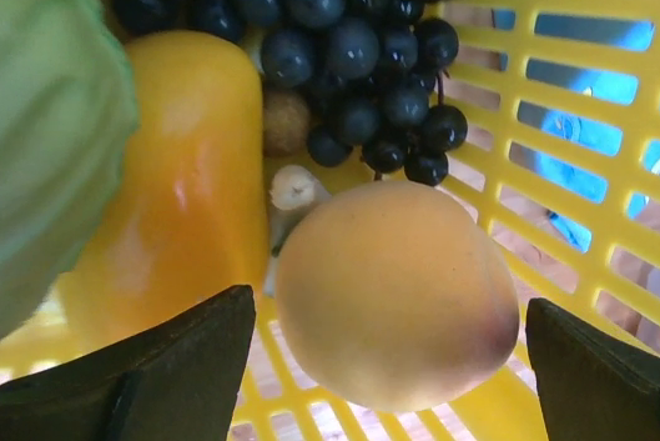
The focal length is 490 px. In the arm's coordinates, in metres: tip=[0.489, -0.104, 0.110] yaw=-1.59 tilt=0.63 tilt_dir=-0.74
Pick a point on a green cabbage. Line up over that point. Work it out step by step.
Green cabbage: pixel (59, 93)
Where the gripper would land: (386, 296)
Gap right in the image ≈ -0.069 m
Gap up in the image ≈ 0.066 m
Image right, in the arm's axes = (cos(yaw), sin(yaw)) = (cos(-1.59), sin(-1.59)) = (-0.019, -1.000)
Image up, in the arm's axes = (-sin(yaw), cos(yaw)) = (1.000, -0.019)
Move = gap right * image right + gap up * image up = -0.069 * (-0.019, -1.000) + 0.066 * (1.000, -0.019) = (0.067, 0.068) m
Target = tip + move = (0.489, -0.104) + (0.067, 0.068) = (0.556, -0.036) m
Distance to move = sqrt(0.067^2 + 0.068^2) = 0.095 m
Lined up before moving (within 0.02 m)? 0.095 >= 0.02, so no
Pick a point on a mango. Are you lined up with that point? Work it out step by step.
Mango: pixel (397, 299)
Where the gripper would land: (386, 296)
Gap right in the image ≈ -0.003 m
Gap up in the image ≈ 0.008 m
Image right, in the arm's axes = (cos(yaw), sin(yaw)) = (cos(-1.59), sin(-1.59)) = (-0.019, -1.000)
Image up, in the arm's axes = (-sin(yaw), cos(yaw)) = (1.000, -0.019)
Move = gap right * image right + gap up * image up = -0.003 * (-0.019, -1.000) + 0.008 * (1.000, -0.019) = (0.008, 0.003) m
Target = tip + move = (0.489, -0.104) + (0.008, 0.003) = (0.497, -0.101) m
Distance to move = sqrt(0.008^2 + 0.003^2) = 0.009 m
Lined up (within 0.02 m)? 0.009 < 0.02, so yes
